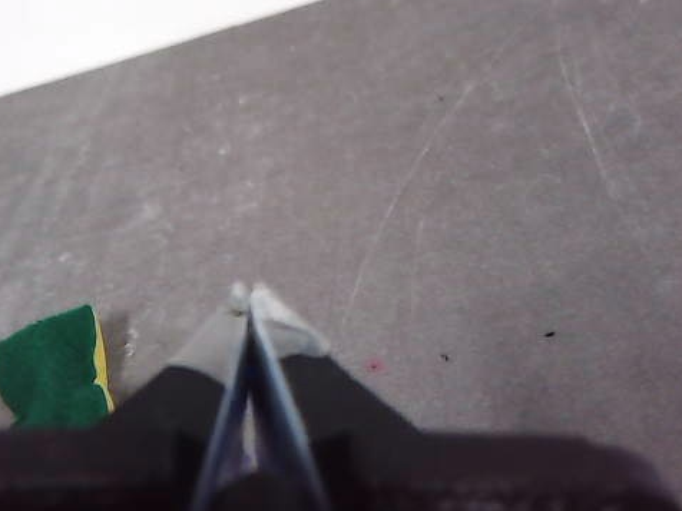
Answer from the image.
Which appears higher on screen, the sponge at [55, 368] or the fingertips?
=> the fingertips
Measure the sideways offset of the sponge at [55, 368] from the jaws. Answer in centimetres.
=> left 11.2
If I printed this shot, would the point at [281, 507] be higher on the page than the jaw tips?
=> no
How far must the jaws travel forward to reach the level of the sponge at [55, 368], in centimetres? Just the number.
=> 19.4
